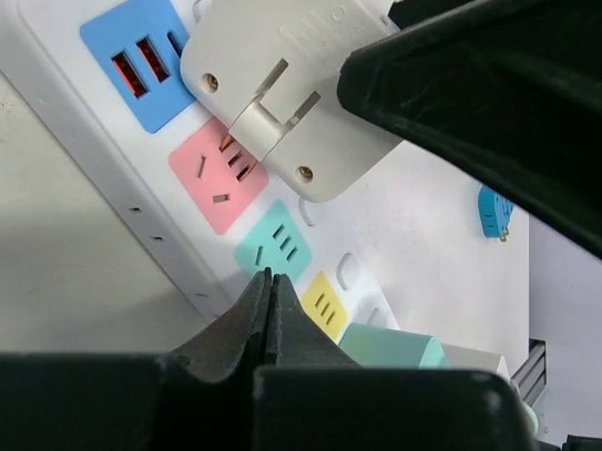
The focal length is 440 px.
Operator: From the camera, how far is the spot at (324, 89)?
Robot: Around 120 millimeters.
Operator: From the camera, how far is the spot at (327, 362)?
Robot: Around 77 millimeters.
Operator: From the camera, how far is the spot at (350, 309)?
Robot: Around 214 millimeters.
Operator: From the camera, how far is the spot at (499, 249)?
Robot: Around 506 millimeters.
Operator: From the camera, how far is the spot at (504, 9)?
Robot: Around 80 millimeters.
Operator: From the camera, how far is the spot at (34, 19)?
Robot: Around 109 millimeters.
